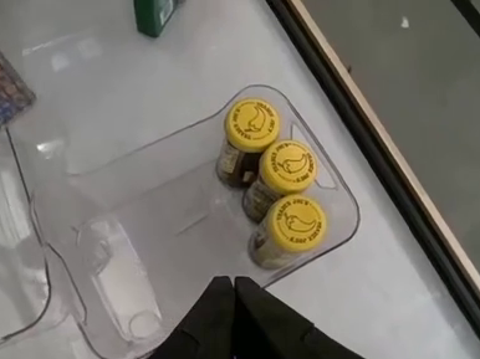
the yellow lid at <253, 117> est. width: 4.8 cm
range the yellow lid at <253, 117> to the jar at <287, 163>: 5.4 cm
